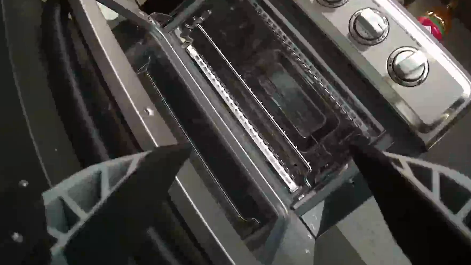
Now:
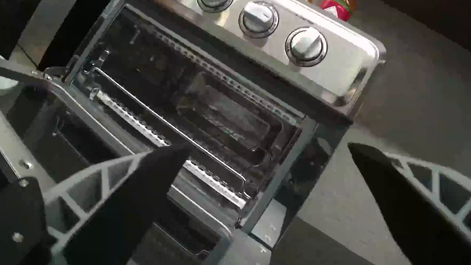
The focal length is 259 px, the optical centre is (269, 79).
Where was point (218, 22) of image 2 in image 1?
[327, 16]
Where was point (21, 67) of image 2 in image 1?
[128, 3]
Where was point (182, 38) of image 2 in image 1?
[285, 19]
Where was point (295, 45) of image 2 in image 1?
[399, 62]
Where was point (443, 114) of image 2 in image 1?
out of view
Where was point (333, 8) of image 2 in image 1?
[429, 29]
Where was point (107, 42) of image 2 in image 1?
[211, 3]
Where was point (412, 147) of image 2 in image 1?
hidden
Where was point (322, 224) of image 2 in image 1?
[343, 225]
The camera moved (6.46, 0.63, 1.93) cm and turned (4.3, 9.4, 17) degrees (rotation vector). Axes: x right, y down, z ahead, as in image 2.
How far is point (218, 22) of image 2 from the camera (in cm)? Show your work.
In image 1: (327, 16)
Lens distortion: small
Corrected for the turn = (327, 16) rotated by (-4.3, -9.4, -17) degrees = (266, 29)
Parallax in x = 266 - 218 = 48 px
Pixels from centre = 266 - 269 = -3 px
Depth = (focal length * move right - pixels from centre * move ahead) / parallax = (259 * 6.46 - (-3) * 1.93) / 48 = (1673.14 - (-5.79)) / 48 = 1678.93 / 48 = 35.0 cm
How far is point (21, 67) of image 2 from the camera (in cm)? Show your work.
In image 1: (128, 3)
Lens distortion: too large to triangulate
Depth by eye ~ 29.4 cm
